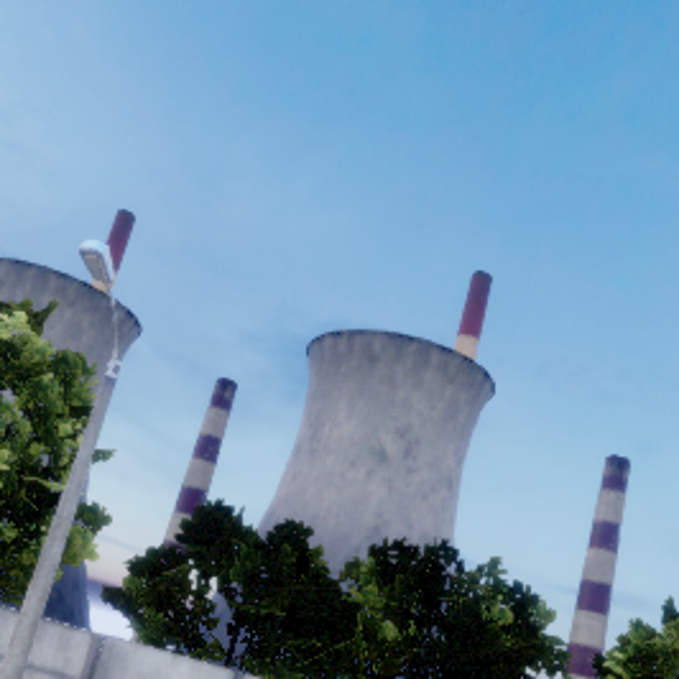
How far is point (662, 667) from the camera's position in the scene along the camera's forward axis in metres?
18.0

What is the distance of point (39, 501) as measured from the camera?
17956mm

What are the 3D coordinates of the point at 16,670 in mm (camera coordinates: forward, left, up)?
(13739, 5894, -6081)

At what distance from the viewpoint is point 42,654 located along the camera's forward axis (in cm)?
1487

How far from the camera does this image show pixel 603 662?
19.6 metres

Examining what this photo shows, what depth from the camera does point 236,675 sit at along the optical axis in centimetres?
1465

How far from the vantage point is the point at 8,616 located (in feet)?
49.9

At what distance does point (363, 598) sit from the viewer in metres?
21.5

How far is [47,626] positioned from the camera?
1507 centimetres

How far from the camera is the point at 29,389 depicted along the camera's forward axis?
19355mm

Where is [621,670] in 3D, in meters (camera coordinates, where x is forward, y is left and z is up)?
(19.18, -6.74, -8.11)
